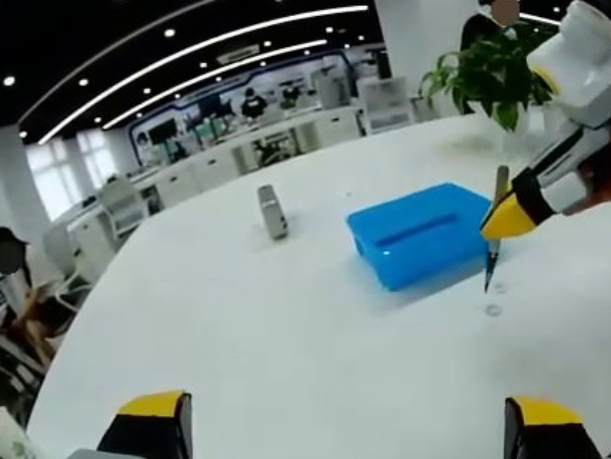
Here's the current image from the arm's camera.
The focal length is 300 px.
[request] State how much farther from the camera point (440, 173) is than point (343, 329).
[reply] by 29.0 centimetres
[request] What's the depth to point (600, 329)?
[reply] Approximately 15.9 centimetres.
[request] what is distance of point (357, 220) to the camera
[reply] Estimated at 39.0 centimetres.
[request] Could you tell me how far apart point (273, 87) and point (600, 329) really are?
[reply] roughly 554.6 centimetres
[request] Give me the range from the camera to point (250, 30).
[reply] About 402.4 centimetres from the camera.
